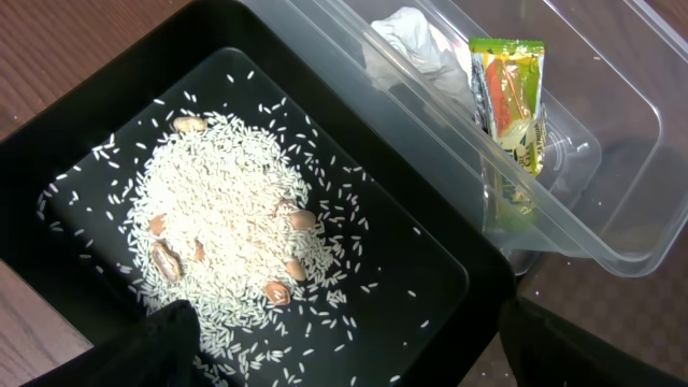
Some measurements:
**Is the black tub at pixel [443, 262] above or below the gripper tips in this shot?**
above

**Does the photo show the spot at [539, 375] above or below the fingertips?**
below

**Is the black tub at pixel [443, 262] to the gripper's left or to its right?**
right

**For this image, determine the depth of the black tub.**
roughly 24.9 centimetres

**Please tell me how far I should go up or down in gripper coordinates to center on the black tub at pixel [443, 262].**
8.1 centimetres down

